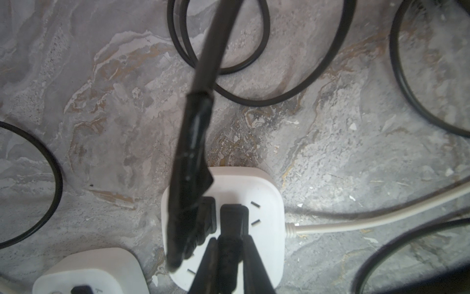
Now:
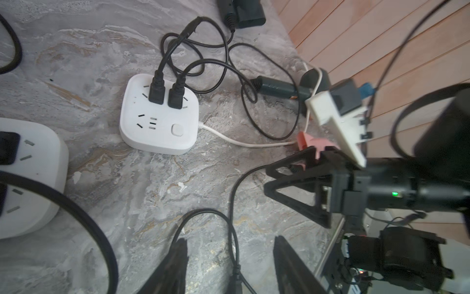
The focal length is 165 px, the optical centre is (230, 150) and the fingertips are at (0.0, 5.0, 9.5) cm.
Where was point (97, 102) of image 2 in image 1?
[137, 194]
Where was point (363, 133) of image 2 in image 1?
out of view
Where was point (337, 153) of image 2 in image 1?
out of view
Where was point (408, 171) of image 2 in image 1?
out of view
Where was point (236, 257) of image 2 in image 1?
out of view
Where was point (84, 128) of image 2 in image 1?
[140, 230]
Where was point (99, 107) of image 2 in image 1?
[141, 200]
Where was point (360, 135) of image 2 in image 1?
out of view
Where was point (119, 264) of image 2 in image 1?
out of view
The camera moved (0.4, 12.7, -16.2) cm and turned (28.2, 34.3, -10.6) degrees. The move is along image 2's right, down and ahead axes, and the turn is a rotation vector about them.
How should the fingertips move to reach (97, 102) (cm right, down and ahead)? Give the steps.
In image 1: (137, 194)
Lens distortion: small
With the camera's turn undone = (137, 194) rotated by (-28.2, -34.3, 10.6) degrees = (-336, 393)
Disparity in x = -336 − 97 = -433 px
Pixels from centre = -336 − 230 = -566 px
Depth = (focal length × move right − pixels from centre × move ahead) / disparity = (165 × 0.4 − (-566) × (-16.2)) / (-433) = (66 − 9169.2) / (-433) = -9103.2 / (-433) = 21.0 cm
Right of the camera ≈ -17.0 cm
Down from the camera ≈ -5.7 cm
From the fingertips = (right, down, depth) − fingertips = (-17.0, -5.7, 21.0) − (0.0, 5.0, 9.5) = (-17.0, -10.7, 11.5) cm
Between the fingers? no
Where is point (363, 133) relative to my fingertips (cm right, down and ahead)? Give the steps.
In image 1: out of view, so can't triangulate
Depth ≈ 17.8 cm
Right of the camera = (x − centre x) × depth / focal length = (363 − 230) × 17.8 / 165 = 14.3 cm
Down from the camera = (y − centre y) × depth / focal length = (133 − 150) × 17.8 / 165 = -1.8 cm
From the fingertips = (right, down, depth) − fingertips = (14.3, -1.8, 17.8) − (0.0, 5.0, 9.5) = (14.3, -6.8, 8.3) cm
Between the fingers? no
